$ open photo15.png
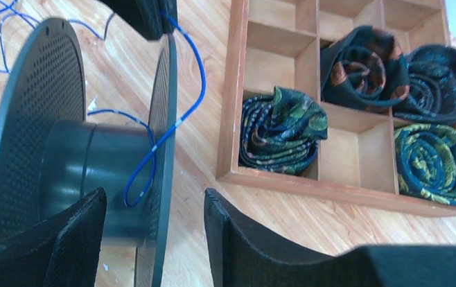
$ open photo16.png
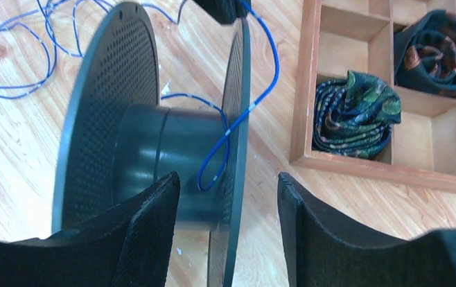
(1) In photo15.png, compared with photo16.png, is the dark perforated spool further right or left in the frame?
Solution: left
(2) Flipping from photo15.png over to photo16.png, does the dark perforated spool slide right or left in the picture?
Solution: right
